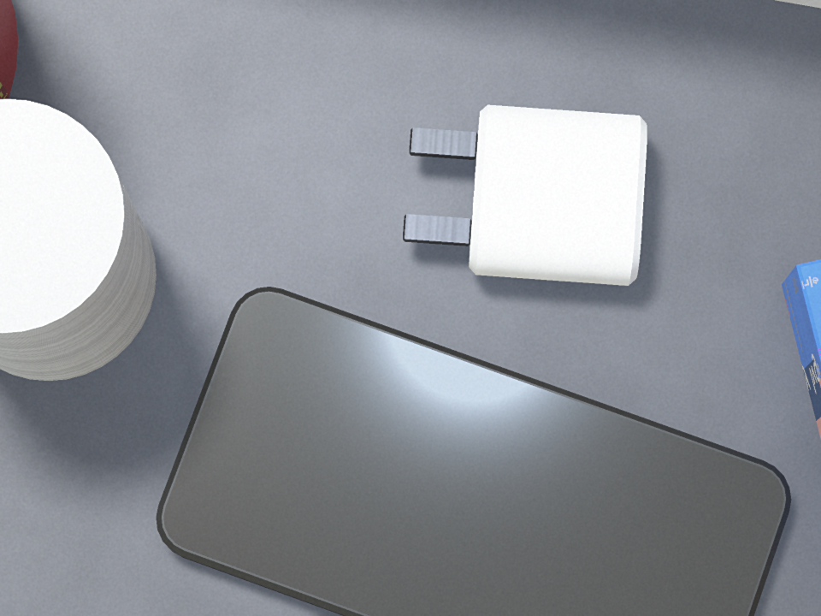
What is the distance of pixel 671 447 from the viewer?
68.1cm

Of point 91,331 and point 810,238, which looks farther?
point 810,238

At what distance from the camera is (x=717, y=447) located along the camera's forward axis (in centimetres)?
68.2

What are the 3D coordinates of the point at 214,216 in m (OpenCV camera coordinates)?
(-0.050, -0.023, 0.699)

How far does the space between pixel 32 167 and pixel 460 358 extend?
0.124 m

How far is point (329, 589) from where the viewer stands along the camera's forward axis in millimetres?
676

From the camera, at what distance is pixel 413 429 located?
2.238 ft

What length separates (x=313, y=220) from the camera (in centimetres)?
69.9

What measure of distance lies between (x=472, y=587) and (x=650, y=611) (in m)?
0.044

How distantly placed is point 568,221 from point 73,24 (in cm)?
13.8

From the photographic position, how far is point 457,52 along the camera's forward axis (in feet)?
2.317

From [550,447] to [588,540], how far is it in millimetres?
25

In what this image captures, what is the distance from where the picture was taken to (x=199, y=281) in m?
0.697

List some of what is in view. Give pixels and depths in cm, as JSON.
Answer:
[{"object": "charger", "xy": [545, 194], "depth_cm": 67.9}]

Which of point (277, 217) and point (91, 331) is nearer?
point (91, 331)

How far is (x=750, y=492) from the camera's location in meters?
0.680

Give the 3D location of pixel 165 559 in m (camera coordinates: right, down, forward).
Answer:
(-0.061, 0.062, 0.685)
